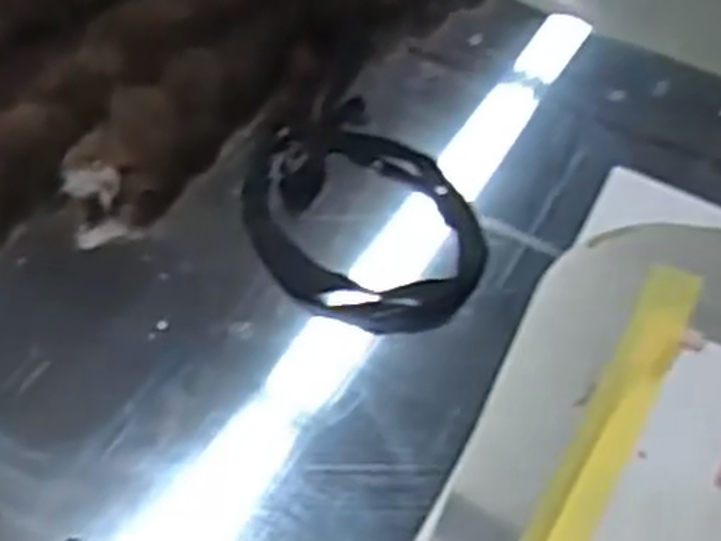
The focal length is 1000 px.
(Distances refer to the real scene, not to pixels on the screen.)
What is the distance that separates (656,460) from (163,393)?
0.21 m

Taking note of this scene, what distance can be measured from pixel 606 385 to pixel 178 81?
253 millimetres

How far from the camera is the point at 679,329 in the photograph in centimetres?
46.2

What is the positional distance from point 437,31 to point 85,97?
10.74 inches

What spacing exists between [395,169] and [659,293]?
14.4 cm

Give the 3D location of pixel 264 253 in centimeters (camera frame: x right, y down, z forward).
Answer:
(-4.6, -0.8, 47.8)

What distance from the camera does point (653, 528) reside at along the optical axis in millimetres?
406

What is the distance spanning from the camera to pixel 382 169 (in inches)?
20.39

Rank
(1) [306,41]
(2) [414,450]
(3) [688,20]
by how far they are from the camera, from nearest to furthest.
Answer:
(2) [414,450]
(1) [306,41]
(3) [688,20]

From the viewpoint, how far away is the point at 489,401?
17.30 inches

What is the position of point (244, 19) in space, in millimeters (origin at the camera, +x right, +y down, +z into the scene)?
(-60, -130, 518)

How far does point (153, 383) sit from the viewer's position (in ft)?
1.42

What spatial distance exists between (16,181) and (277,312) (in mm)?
146

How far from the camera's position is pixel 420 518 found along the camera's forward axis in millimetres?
402

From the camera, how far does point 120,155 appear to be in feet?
1.56

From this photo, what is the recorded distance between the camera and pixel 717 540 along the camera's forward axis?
1.317ft

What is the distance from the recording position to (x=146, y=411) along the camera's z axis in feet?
1.39

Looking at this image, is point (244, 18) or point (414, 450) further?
point (244, 18)

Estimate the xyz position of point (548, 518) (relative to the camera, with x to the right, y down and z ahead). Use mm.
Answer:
(75, 100, 404)

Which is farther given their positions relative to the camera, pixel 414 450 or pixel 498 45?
pixel 498 45

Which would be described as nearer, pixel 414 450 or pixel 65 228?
pixel 414 450

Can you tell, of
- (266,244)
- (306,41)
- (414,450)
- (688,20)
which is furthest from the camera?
(688,20)

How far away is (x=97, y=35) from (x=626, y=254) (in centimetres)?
28.6
